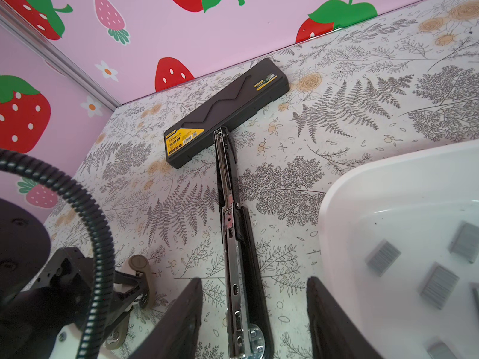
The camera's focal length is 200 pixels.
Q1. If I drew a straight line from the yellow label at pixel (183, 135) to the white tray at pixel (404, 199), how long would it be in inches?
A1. 13.4

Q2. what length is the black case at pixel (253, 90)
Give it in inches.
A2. 9.6

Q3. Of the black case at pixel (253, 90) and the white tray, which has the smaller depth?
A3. white tray

